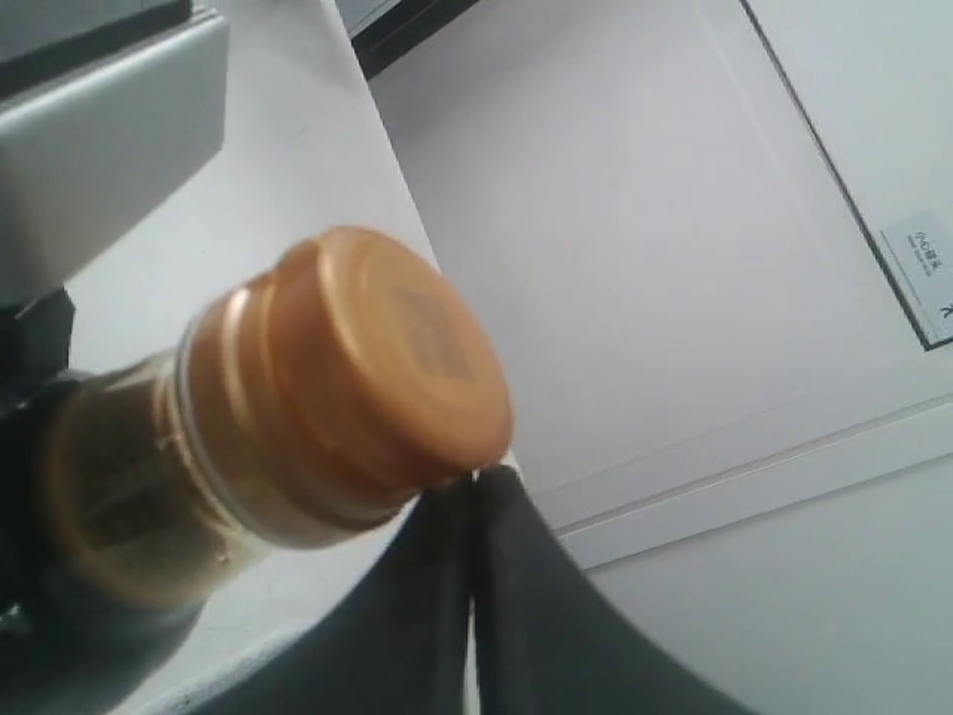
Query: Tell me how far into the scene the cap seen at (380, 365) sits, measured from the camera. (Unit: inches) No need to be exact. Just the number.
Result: 4
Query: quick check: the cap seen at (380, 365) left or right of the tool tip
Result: left
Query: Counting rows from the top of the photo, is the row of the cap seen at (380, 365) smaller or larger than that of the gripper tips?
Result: smaller
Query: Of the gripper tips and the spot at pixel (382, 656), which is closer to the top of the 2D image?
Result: the gripper tips
